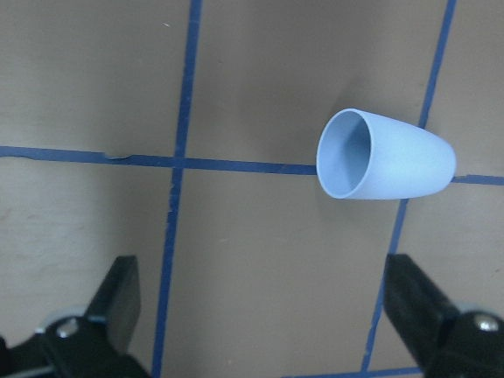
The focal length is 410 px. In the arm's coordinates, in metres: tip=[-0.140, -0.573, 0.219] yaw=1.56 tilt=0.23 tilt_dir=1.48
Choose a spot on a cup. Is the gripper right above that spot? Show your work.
Cup: pixel (374, 157)
Where the gripper would land: (193, 157)
Offset right in the image ≈ 0.132 m
Offset up in the image ≈ 0.007 m
Image right, in the arm's axes = (cos(yaw), sin(yaw)) = (cos(1.56), sin(1.56)) = (0.011, 1.000)
Image up, in the arm's axes = (-sin(yaw), cos(yaw)) = (-1.000, 0.011)
Move = offset right × image right + offset up × image up = 0.132 × (0.011, 1.000) + 0.007 × (-1.000, 0.011) = (-0.006, 0.132) m
Goal = tip + move = (-0.140, -0.573) + (-0.006, 0.132) = (-0.146, -0.441) m
Distance to move = √((-0.006)² + 0.132²) = 0.132 m
Lined up (within 0.02 m)? 0.132 ≥ 0.02, so no
